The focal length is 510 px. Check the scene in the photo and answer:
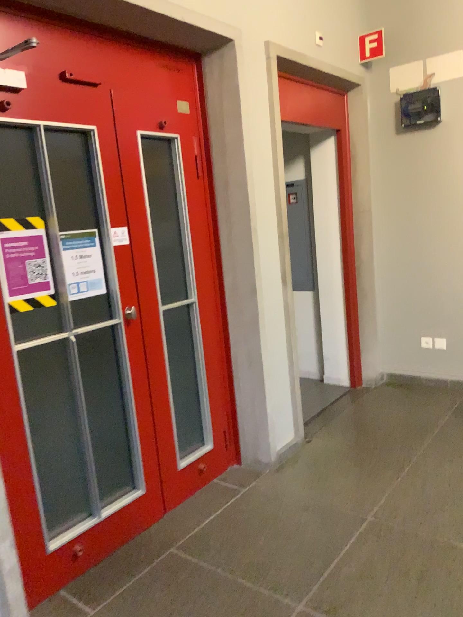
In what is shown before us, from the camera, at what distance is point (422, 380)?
13.8ft

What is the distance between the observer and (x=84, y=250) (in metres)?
2.29

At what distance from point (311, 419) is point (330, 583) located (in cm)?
170

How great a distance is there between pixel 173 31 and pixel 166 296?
1.46 meters

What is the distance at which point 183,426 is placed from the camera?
2.92 m

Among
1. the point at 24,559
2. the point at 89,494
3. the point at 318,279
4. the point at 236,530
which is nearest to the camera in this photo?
the point at 24,559

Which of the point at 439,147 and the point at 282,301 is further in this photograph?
the point at 439,147

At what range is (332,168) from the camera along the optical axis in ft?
13.3

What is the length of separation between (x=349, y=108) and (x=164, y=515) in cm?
316

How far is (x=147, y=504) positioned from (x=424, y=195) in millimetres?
3002

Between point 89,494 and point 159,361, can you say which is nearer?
point 89,494

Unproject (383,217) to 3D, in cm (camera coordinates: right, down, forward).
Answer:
(126, -70, 420)

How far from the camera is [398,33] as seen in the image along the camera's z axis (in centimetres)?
387

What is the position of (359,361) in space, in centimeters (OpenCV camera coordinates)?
(110, 51, 436)

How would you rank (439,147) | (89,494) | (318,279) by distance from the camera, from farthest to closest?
(318,279), (439,147), (89,494)

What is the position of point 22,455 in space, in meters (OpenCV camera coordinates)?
(-0.83, 0.61, 2.03)

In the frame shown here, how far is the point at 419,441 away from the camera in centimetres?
323

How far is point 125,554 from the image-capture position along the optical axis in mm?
2365

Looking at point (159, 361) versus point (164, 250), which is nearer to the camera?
point (159, 361)

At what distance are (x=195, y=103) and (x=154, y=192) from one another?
537 mm

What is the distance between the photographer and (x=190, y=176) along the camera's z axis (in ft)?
9.16

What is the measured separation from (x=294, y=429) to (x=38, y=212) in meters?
2.30

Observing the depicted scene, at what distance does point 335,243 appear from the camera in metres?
4.16
